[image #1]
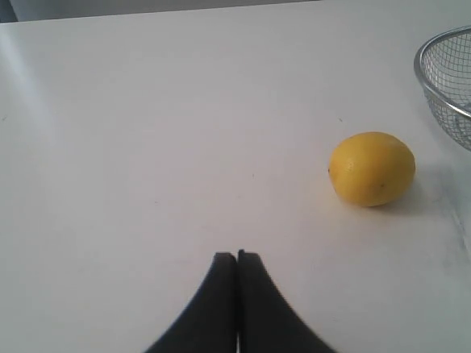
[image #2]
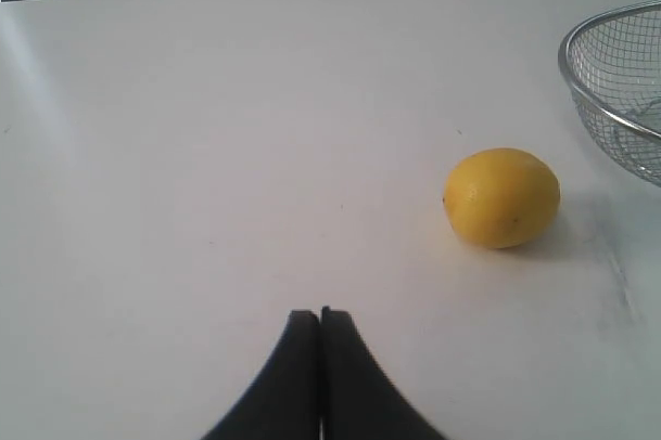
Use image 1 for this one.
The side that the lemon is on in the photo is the right.
